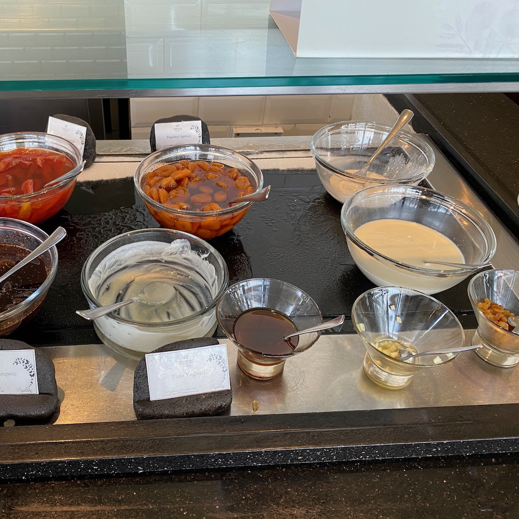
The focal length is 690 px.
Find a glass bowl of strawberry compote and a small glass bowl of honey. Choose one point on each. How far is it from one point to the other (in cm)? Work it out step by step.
Glass bowl of strawberry compote: pixel (18, 174), depth ≈ 110.5 cm
Small glass bowl of honey: pixel (403, 333), depth ≈ 95.0 cm
Difference across the image ≈ 61.3 cm
Depth difference = 110.5 - 95.0 = 15.5 cm
Distance = √(difference across the image² + depth difference²) = √(61.3² + 15.5²) = 63.2 cm
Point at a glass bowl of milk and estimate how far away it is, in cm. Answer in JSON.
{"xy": [414, 236], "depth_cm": 105.1}
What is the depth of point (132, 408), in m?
0.894
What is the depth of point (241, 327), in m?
0.909
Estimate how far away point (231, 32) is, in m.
0.907
